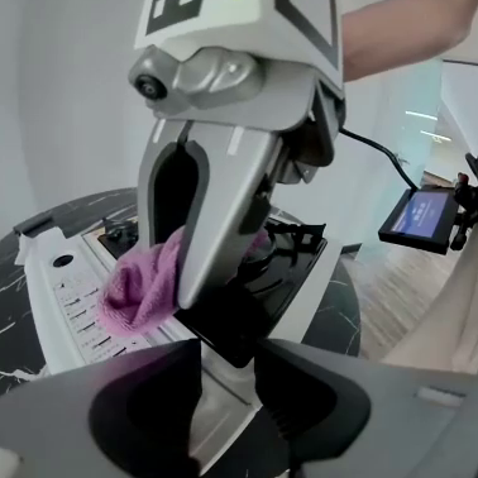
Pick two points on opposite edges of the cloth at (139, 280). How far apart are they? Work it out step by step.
Actual size ≈ 3.8 cm
Endpoints: (111, 278), (174, 284)
Apparent size = √((174 - 111)² + (284 - 278)²) = 63 px
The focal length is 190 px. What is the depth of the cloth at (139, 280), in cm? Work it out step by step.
Depth = focal length · actual size / apparent size = 190 · 3.8 / 63 = 11.5 cm
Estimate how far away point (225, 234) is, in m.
0.101
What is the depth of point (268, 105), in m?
0.078
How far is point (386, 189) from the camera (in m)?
1.442
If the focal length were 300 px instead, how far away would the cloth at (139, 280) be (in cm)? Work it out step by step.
Depth = focal length · actual size / apparent size = 300 · 3.8 / 63 = 18.1 cm
